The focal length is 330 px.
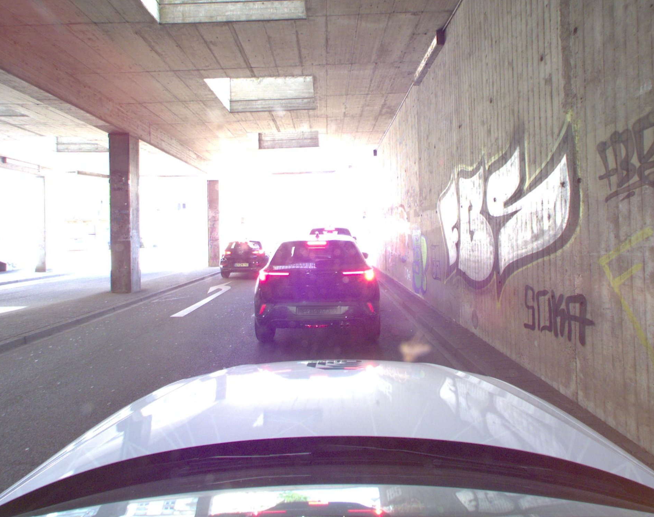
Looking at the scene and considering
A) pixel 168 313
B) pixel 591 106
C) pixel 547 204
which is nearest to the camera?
pixel 591 106

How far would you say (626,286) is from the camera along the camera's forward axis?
231cm

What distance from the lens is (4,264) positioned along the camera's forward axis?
1577cm

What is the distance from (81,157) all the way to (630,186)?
16765 mm

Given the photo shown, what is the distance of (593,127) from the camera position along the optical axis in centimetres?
248

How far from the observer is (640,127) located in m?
2.12

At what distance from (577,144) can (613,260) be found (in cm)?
97

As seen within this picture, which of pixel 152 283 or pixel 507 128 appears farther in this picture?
pixel 152 283

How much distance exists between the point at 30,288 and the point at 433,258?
12.6m

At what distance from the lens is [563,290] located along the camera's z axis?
294 centimetres

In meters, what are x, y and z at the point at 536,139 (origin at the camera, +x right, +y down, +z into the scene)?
(2.03, -1.14, 3.13)

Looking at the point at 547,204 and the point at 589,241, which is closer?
the point at 589,241

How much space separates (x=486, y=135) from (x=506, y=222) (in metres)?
1.19

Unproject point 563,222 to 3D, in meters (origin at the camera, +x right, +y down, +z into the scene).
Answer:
(2.06, -0.32, 2.86)

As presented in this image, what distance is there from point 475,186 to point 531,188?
1237mm

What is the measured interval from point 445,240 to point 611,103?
141 inches

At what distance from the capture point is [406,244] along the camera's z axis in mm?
8747

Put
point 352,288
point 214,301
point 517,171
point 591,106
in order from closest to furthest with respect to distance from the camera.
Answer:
1. point 591,106
2. point 517,171
3. point 352,288
4. point 214,301

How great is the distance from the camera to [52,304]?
7406 millimetres

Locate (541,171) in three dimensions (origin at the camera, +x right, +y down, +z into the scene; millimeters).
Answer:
(2048, -826, 3108)

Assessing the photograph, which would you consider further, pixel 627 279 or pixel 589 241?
pixel 589 241

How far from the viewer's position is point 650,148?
6.69 ft

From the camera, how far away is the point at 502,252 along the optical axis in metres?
3.90
